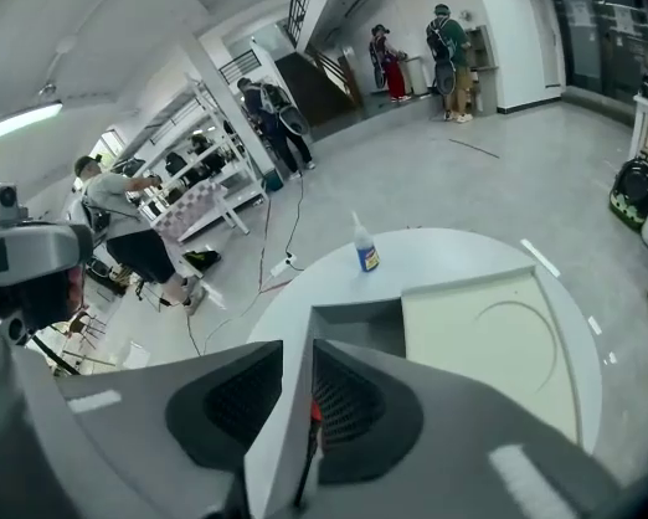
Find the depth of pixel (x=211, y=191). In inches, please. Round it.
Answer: Roughly 63 in.
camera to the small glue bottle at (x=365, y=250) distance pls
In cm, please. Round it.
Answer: Roughly 27 cm.
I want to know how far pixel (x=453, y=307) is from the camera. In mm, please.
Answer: Roughly 163 mm.
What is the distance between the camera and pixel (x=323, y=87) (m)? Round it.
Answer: Roughly 3.94 m.
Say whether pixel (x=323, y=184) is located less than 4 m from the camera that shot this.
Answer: Yes.
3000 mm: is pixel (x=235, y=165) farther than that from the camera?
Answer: No.
